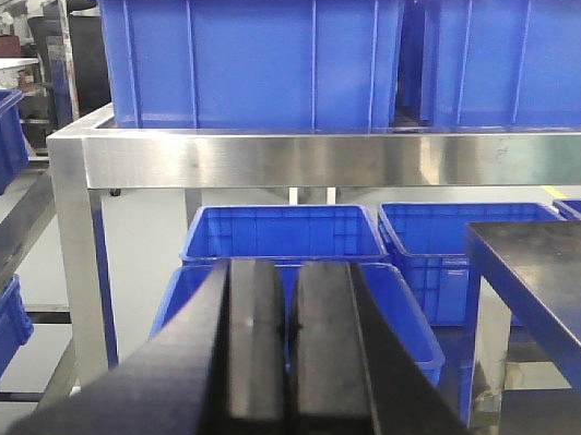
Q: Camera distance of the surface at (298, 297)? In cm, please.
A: It's about 10.3 centimetres away.
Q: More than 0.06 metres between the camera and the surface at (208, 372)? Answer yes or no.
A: Yes.
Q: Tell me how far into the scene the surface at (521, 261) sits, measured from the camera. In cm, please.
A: Approximately 53.8 centimetres.
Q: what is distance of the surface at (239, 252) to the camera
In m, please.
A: 1.370 metres, roughly.
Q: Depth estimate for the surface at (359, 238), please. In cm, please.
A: It's 140.0 centimetres away.
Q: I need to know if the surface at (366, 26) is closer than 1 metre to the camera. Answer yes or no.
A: Yes.
